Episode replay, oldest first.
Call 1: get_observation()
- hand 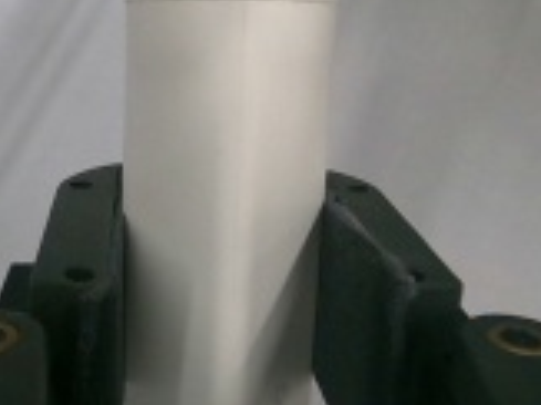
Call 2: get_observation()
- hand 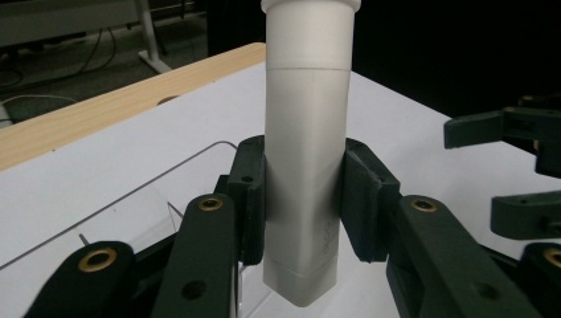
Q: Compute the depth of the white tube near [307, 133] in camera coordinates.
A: 8.8 centimeters
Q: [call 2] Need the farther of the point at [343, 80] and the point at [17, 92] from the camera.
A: The point at [17, 92]
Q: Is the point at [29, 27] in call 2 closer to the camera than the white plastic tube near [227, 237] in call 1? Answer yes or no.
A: No
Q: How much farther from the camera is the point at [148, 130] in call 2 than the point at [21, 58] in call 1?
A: 13.2 centimeters
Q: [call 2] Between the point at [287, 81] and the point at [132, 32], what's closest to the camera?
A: The point at [287, 81]
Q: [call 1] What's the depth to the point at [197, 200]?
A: 8.9 centimeters
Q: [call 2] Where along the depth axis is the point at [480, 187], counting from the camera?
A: 30.8 centimeters
